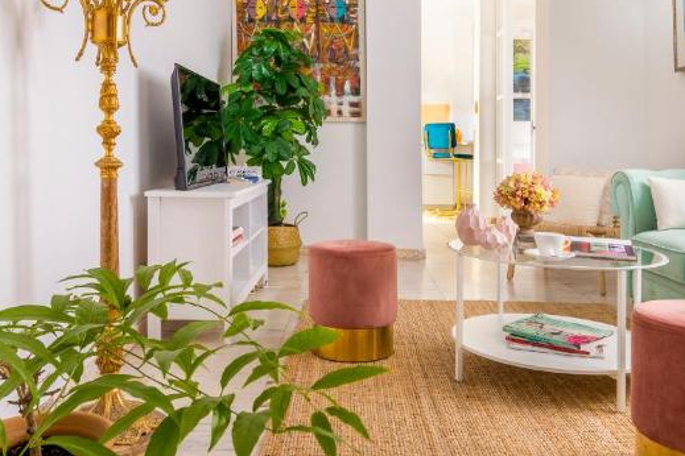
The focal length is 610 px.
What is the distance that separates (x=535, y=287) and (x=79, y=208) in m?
2.65

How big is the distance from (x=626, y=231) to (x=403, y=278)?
1527 millimetres

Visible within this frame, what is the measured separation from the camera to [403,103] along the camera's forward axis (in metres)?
4.80

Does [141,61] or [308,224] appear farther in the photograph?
[308,224]

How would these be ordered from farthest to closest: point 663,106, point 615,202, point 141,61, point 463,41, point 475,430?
point 463,41
point 663,106
point 615,202
point 141,61
point 475,430

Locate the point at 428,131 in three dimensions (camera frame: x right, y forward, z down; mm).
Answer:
(1280, 8769, -1440)

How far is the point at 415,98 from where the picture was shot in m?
4.78

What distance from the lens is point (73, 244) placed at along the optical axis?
6.91 feet

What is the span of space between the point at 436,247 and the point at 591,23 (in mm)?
2359

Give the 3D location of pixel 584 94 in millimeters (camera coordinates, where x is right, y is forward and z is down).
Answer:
(1958, 4712, -1086)

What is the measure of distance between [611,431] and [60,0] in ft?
7.16

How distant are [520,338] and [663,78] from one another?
3.19 meters

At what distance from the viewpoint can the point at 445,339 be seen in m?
2.78

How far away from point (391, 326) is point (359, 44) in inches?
118

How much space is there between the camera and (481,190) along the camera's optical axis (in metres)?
7.11

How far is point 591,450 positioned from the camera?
1.75 m

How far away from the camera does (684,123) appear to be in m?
4.15

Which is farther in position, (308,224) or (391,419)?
(308,224)

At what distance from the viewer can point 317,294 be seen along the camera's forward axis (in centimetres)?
250

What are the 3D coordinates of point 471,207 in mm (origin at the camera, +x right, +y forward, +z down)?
(504, 2316, -84)

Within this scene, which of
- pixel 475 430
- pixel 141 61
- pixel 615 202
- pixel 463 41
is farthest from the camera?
pixel 463 41

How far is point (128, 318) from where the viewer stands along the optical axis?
1.05 metres

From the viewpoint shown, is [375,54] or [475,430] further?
[375,54]
